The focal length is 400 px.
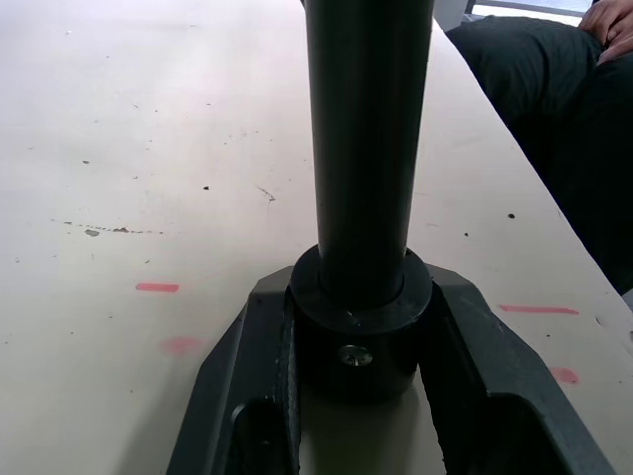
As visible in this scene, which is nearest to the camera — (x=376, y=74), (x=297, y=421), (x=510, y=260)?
(x=376, y=74)

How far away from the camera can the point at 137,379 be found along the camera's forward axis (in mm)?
90

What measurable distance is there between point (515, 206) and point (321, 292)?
0.105m

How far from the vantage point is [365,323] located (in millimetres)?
70

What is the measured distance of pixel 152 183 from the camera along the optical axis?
0.460 feet

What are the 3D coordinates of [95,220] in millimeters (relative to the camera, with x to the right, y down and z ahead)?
(-71, -5, 125)

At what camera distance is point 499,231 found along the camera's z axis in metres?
0.135

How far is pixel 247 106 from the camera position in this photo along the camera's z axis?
184 mm

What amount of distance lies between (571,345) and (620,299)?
2.7 centimetres

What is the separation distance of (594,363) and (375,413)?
0.061 meters

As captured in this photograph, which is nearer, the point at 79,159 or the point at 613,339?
the point at 613,339

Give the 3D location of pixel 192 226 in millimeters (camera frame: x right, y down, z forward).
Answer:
(-40, -3, 126)

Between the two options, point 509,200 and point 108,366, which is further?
point 509,200

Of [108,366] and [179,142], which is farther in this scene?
[179,142]

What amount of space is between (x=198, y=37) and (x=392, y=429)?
242 millimetres

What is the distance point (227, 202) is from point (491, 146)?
12.1cm

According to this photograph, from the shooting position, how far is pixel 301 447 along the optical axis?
0.081 metres

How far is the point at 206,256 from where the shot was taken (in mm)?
117

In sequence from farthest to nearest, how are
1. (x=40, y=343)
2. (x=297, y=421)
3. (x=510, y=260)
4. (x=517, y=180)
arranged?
(x=517, y=180)
(x=510, y=260)
(x=40, y=343)
(x=297, y=421)

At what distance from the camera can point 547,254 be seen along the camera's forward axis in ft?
0.421

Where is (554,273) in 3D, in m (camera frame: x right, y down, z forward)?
(0.075, 0.011, 0.122)

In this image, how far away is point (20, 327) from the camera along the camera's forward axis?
97mm

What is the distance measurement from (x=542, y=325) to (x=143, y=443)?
0.341 ft
